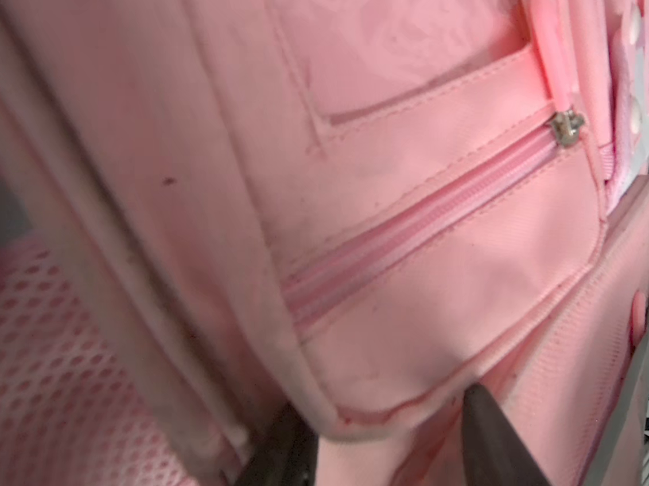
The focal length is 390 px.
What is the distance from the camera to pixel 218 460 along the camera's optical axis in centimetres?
8.9

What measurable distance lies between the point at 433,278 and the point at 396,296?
11 millimetres

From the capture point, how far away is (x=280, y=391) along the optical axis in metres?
0.095

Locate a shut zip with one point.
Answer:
(419, 232)

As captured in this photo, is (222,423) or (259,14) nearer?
(259,14)

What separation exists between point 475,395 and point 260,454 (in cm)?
4.6

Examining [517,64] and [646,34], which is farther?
[646,34]

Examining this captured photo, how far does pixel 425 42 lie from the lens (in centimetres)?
8.3

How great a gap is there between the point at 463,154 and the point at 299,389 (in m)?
0.063

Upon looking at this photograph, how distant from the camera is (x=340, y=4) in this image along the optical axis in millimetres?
73

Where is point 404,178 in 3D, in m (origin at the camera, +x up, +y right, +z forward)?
(0.014, 0.019, 0.086)

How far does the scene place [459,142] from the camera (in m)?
0.090

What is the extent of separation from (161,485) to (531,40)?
15.1cm

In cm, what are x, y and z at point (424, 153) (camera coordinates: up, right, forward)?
(2.0, 2.4, 8.7)

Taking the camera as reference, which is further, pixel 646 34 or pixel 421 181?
pixel 646 34

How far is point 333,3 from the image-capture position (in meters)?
0.072

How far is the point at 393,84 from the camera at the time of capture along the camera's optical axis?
8.1 centimetres

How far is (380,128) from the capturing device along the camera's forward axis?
80mm
